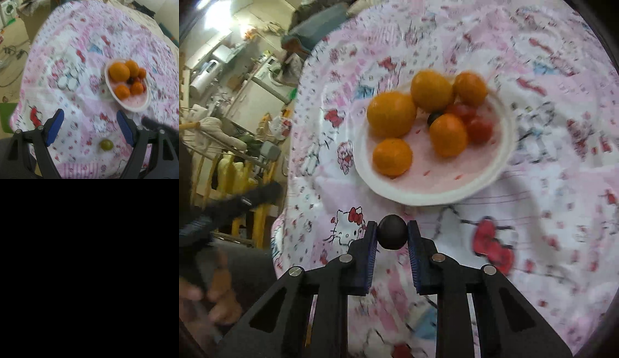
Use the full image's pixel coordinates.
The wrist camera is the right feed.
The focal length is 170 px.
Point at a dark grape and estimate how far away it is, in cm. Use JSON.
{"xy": [392, 232], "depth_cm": 11.3}
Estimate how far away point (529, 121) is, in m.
0.136
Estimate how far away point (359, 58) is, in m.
0.337
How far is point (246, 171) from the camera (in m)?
1.080
